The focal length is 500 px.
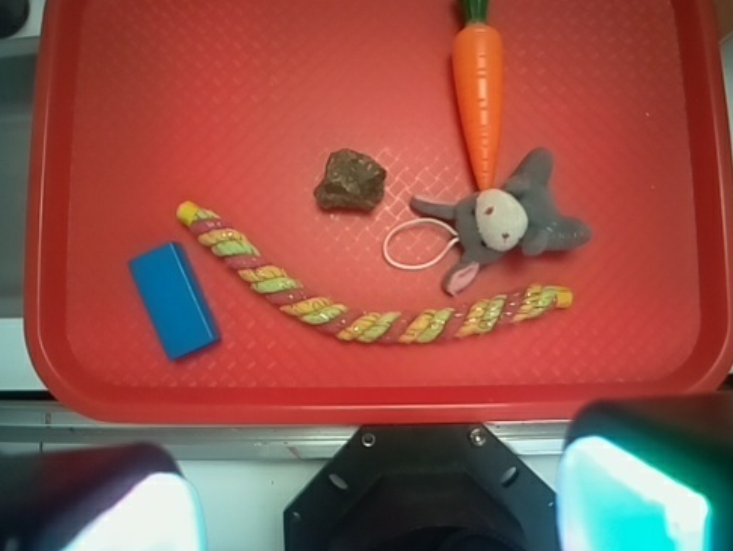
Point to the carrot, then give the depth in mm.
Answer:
(477, 73), 273 mm

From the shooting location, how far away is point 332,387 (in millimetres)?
276

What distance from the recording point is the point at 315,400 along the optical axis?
26.8cm

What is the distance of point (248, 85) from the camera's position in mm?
294

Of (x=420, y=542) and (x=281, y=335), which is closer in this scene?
(x=420, y=542)

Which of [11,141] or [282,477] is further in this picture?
[11,141]

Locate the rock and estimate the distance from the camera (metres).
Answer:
[350, 180], 0.259 metres

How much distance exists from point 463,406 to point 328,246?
0.377 feet

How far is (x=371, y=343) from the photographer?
0.903ft

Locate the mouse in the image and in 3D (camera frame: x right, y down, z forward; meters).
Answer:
[509, 221], at (0.070, -0.027, 0.244)

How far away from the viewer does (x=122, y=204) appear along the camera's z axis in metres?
0.29

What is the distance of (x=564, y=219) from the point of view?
0.846 feet

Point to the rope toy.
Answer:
[365,317]

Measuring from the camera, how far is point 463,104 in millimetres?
279

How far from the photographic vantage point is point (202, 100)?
11.57 inches

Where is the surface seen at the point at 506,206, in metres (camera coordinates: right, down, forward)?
(0.069, -0.034, 0.245)

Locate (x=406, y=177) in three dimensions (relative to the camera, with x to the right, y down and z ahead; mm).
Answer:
(23, -56, 286)

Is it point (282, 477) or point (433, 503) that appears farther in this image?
point (282, 477)

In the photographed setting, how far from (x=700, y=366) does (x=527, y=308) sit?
0.11m

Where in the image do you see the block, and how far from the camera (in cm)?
[172, 301], 27.0 cm

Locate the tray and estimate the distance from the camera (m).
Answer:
[109, 110], 0.294 m

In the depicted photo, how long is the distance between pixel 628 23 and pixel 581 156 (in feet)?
0.30

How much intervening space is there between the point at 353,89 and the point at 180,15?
0.12 metres
